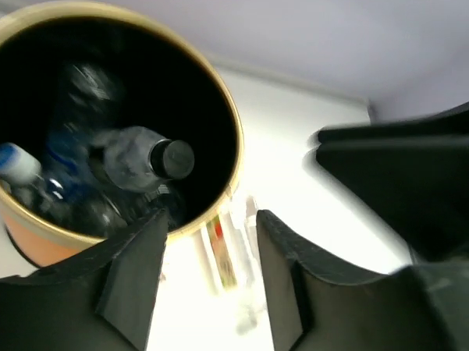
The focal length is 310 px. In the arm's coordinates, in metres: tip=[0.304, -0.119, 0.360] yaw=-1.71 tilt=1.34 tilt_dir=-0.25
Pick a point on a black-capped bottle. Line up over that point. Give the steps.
Black-capped bottle: at (145, 160)
Where the gripper would land: (108, 284)
Offset right in the image: about -0.013 m, ignoring height (the point only appears right of the landing spot because of the viewpoint)
Offset up in the image: about 0.080 m
Image right, in the arm's axes = (cos(yaw), sin(yaw)) = (cos(-1.71), sin(-1.71)) = (-0.139, -0.990)
Image up, in the arm's axes = (-sin(yaw), cos(yaw)) = (0.990, -0.139)
Move = offset right * image right + offset up * image up = -0.013 * (-0.139, -0.990) + 0.080 * (0.990, -0.139) = (0.081, 0.002) m
Target = tip + move = (0.304, -0.119) + (0.081, 0.002) = (0.385, -0.117) m
Distance to move = sqrt(0.081^2 + 0.002^2) = 0.081 m
Lined up to begin with (within 0.02 m)? 0.081 >= 0.02, so no
